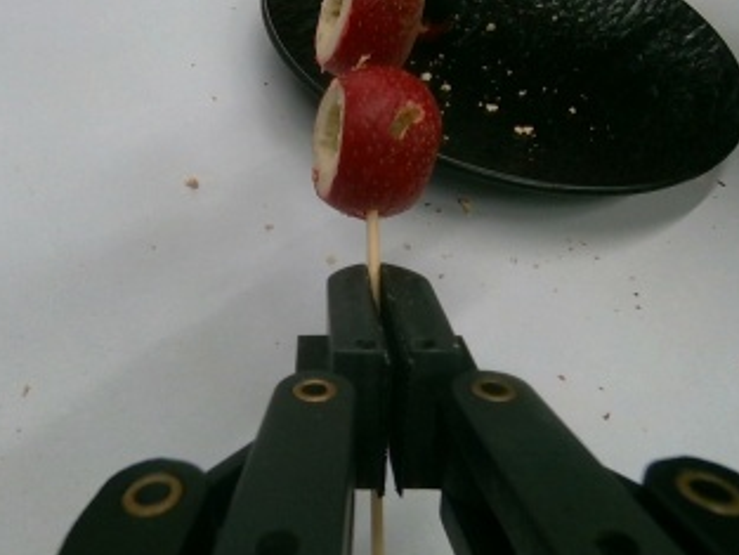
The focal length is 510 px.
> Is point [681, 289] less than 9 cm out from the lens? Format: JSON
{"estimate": false}
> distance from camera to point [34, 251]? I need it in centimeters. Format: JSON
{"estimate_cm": 14.7}
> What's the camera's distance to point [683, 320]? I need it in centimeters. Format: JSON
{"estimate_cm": 17.8}
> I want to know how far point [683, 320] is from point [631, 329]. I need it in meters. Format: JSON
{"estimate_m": 0.021}
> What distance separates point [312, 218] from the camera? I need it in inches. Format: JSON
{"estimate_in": 6.9}
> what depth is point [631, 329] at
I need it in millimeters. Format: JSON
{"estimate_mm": 172}
